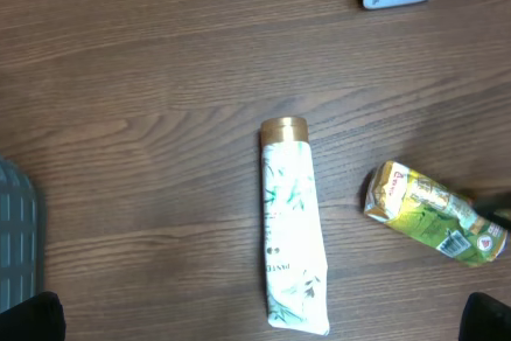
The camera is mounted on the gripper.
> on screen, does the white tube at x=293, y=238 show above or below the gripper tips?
above
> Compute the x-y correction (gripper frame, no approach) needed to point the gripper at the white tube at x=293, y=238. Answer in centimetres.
3.6 centimetres to the right; 13.4 centimetres down
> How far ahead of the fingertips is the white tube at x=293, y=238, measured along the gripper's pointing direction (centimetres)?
22.5 centimetres
